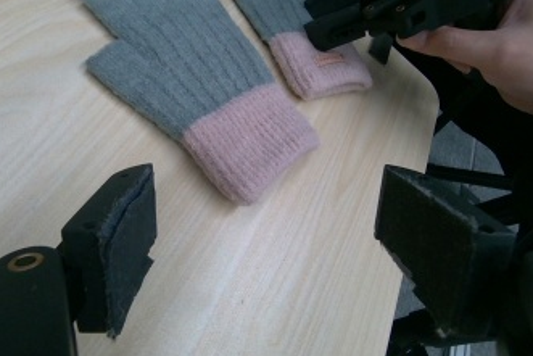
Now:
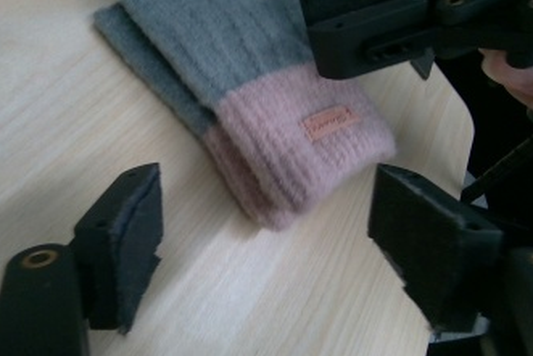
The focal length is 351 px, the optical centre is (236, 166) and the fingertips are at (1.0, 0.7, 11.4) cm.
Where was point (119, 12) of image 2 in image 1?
[105, 56]
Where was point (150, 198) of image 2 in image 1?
[142, 200]
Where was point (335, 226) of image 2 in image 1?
[304, 199]
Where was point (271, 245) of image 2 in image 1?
[248, 218]
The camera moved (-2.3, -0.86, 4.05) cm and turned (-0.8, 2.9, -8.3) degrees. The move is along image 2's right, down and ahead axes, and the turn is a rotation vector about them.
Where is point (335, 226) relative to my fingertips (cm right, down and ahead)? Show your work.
Match in image 1: (304, 199)
Lens distortion: small
Corrected for the turn = (304, 199) rotated by (0.8, -2.9, 8.3) degrees = (281, 202)
Parallax in x = 281 − 335 = -54 px
Pixels from centre = 281 − 236 = 45 px
Depth = (focal length × move right − pixels from centre × move ahead) / parallax = (351 × (-2.3) − 45 × 4.05) / (-54) = (-807.3 − 182.25) / (-54) = -989.55 / (-54) = 18.3 cm
Right of the camera = (x − centre x) × depth / focal length = (335 − 236) × 18.3 / 351 = 5.2 cm
Down from the camera = (y − centre y) × depth / focal length = (226 − 166) × 18.3 / 351 = 3.1 cm
Offset = (right, down, depth) − fingertips = (5.2, 3.1, 18.3) − (1.0, 0.7, 11.4) = (4.2, 2.4, 6.9) cm
Would the fingertips close on that exact spot? no
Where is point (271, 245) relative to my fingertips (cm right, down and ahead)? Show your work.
Match in image 1: (248, 218)
Lens distortion: small
Corrected for the turn = (248, 218) rotated by (0.8, -2.9, 8.3) degrees = (223, 213)
Parallax in x = 223 − 271 = -48 px
Pixels from centre = 223 − 236 = -13 px
Depth = (focal length × move right − pixels from centre × move ahead) / parallax = (351 × (-2.3) − (-13) × 4.05) / (-48) = (-807.3 − (-52.65)) / (-48) = -754.65 / (-48) = 15.7 cm
Right of the camera = (x − centre x) × depth / focal length = (271 − 236) × 15.7 / 351 = 1.6 cm
Down from the camera = (y − centre y) × depth / focal length = (245 − 166) × 15.7 / 351 = 3.5 cm
Offset = (right, down, depth) − fingertips = (1.6, 3.5, 15.7) − (1.0, 0.7, 11.4) = (0.6, 2.8, 4.3) cm
Would the fingertips close on that exact spot? no
